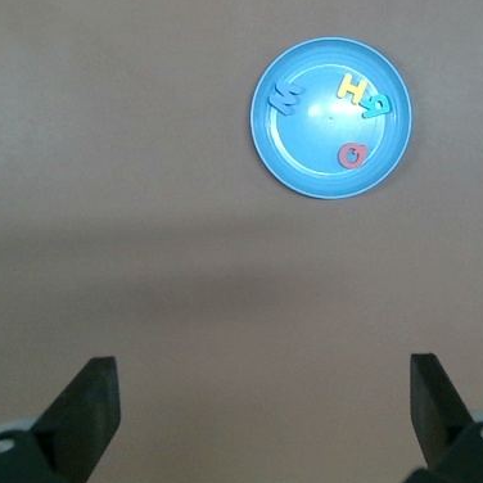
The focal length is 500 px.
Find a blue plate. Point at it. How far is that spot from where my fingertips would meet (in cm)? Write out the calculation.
Where the fingertips would meet: pixel (265, 361), depth ~ 16.4 cm
Blue plate: pixel (308, 145), depth ~ 63.5 cm
Forward = object depth - fingertip depth = 63.5 - 16.4 = 47.1 cm
Right of the fingertips ~ 2.5 cm
Down from the fingertips ~ -10.4 cm
Straight-line distance = sqrt(forward**2 + right**2 + down**2) = sqrt(47.1**2 + 2.5**2 + (-10.4)**2) = 48.3 cm
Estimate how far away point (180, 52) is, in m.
0.637
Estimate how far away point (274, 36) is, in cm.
63.2
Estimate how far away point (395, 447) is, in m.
0.659
